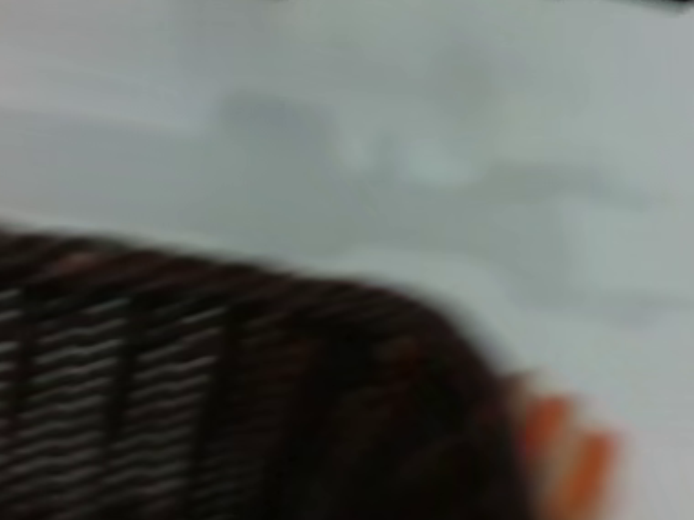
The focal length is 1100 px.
What is the depth value of the surface at 397,79? Reply in plain English.
Answer: Estimated at 604 millimeters.
Could you estimate how far the surface at 395,81 is from the camera? Reply in plain English.
Answer: 602 millimeters, roughly.
please estimate depth for the surface at 488,280
Reply in plain English.
Answer: 495 millimeters, roughly.
